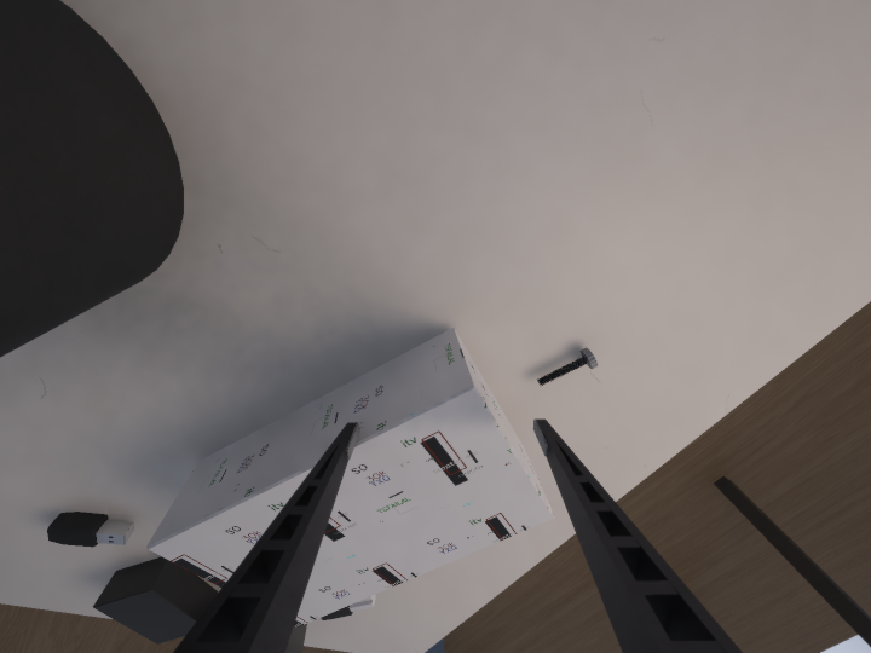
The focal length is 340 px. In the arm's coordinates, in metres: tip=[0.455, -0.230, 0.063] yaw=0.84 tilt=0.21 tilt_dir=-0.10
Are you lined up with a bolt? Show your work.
Bolt: at (571, 365)
Going straight down, the gripper lands at: (433, 361)
Offset right in the image ≈ 0.063 m
Offset up in the image ≈ -0.006 m
Image right, in the arm's axes = (cos(yaw), sin(yaw)) = (cos(0.84), sin(0.84)) = (0.667, 0.745)
Image up, in the arm's axes = (-sin(yaw), cos(yaw)) = (-0.745, 0.667)
Move = offset right × image right + offset up × image up = 0.063 × (0.667, 0.745) + (-0.006) × (-0.745, 0.667) = (0.046, 0.043) m
Goal = tip + move = (0.455, -0.230) + (0.046, 0.043) = (0.501, -0.187) m
Distance to move = √(0.046² + 0.043²) = 0.063 m
Lined up (within 0.02 m)? 0.063 ≥ 0.02, so no
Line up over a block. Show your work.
Block: at (156, 599)
Going straight down, the gripper lands at: (433, 361)
Offset right in the image ≈ -0.152 m
Offset up in the image ≈ -0.121 m
Image right, in the arm's axes = (cos(yaw), sin(yaw)) = (cos(0.84), sin(0.84)) = (0.667, 0.745)
Image up, in the arm's axes = (-sin(yaw), cos(yaw)) = (-0.745, 0.667)
Move = offset right × image right + offset up × image up = -0.152 × (0.667, 0.745) + (-0.121) × (-0.745, 0.667) = (-0.011, -0.194) m
Goal = tip + move = (0.455, -0.230) + (-0.011, -0.194) = (0.444, -0.424) m
Distance to move = √((-0.011)² + (-0.194)²) = 0.194 m
Lined up before the move (within 0.02 m)? 0.194 ≥ 0.02, so no
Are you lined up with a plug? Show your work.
Plug: at (88, 530)
Going straight down, the gripper lands at: (433, 361)
Offset right in the image ≈ -0.168 m
Offset up in the image ≈ -0.072 m
Image right, in the arm's axes = (cos(yaw), sin(yaw)) = (cos(0.84), sin(0.84)) = (0.667, 0.745)
Image up, in the arm's axes = (-sin(yaw), cos(yaw)) = (-0.745, 0.667)
Move = offset right × image right + offset up × image up = -0.168 × (0.667, 0.745) + (-0.072) × (-0.745, 0.667) = (-0.058, -0.173) m
Goal = tip + move = (0.455, -0.230) + (-0.058, -0.173) = (0.397, -0.403) m
Distance to move = √((-0.058)² + (-0.173)²) = 0.182 m
Lined up (within 0.02 m)? 0.182 ≥ 0.02, so no
